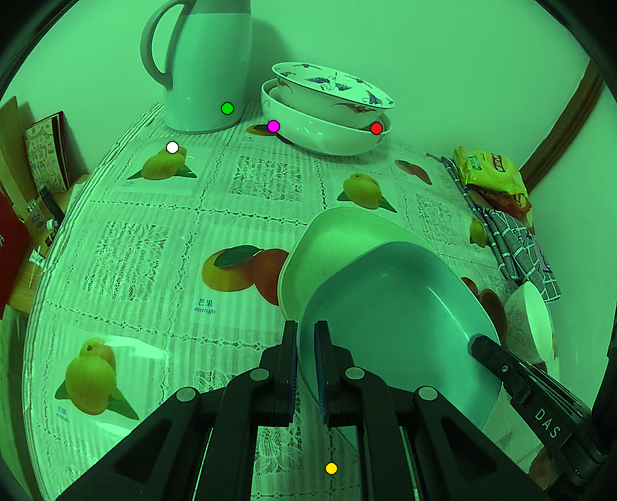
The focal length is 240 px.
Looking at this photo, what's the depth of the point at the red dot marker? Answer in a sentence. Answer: The point at the red dot marker has a depth from the camera of 11.5 inches.
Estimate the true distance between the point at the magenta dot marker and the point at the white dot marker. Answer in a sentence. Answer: The segment joining the point at the magenta dot marker and the point at the white dot marker has a length of 5.3 inches.
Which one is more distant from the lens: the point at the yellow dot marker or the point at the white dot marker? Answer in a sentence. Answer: Of the two, the point at the yellow dot marker and the point at the white dot marker, the farther is the point at the white dot marker.
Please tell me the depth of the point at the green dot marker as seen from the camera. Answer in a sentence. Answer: The point at the green dot marker has a depth from the camera of 10.4 inches.
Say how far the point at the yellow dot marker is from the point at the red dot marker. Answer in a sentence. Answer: distance from the point at the yellow dot marker to the point at the red dot marker is roughly 15.7 inches
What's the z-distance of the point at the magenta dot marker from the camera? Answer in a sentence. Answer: The distance between the lens and the point at the magenta dot marker is 10.6 inches.
